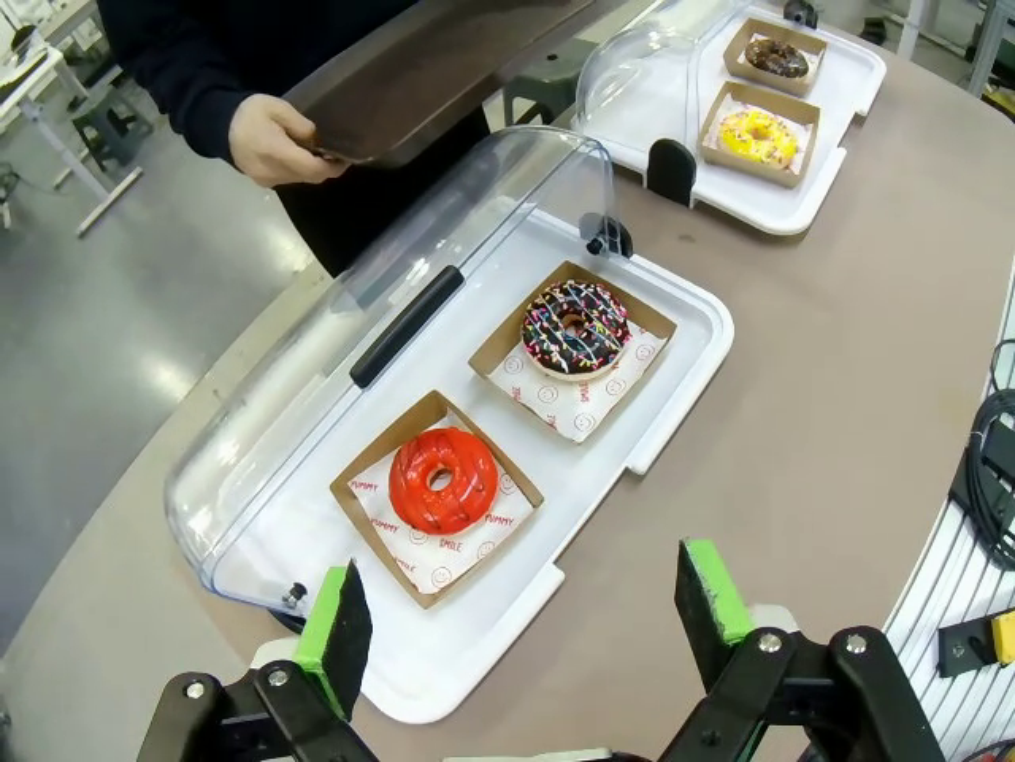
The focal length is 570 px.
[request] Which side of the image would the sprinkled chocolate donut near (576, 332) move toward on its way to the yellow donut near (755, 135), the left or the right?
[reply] right
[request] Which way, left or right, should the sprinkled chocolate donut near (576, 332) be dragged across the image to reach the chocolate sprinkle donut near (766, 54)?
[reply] right
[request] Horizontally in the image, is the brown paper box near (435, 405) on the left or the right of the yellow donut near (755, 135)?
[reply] left
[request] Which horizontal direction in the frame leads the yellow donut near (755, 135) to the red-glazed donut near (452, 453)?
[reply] left
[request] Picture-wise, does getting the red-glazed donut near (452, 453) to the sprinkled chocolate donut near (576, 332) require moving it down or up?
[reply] up
